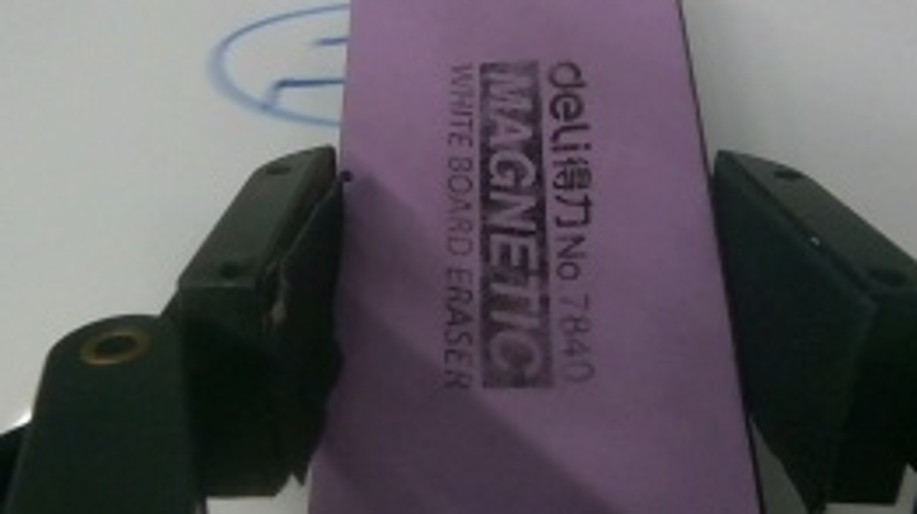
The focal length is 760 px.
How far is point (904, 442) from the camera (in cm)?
7.0
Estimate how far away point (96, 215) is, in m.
0.146
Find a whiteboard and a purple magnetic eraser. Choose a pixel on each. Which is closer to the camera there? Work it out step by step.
Whiteboard: at (29, 12), depth ≈ 17.4 cm
Purple magnetic eraser: at (533, 459), depth ≈ 7.7 cm
Depths: 7.7 < 17.4
Closer to the camera: purple magnetic eraser
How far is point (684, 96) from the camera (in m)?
0.091
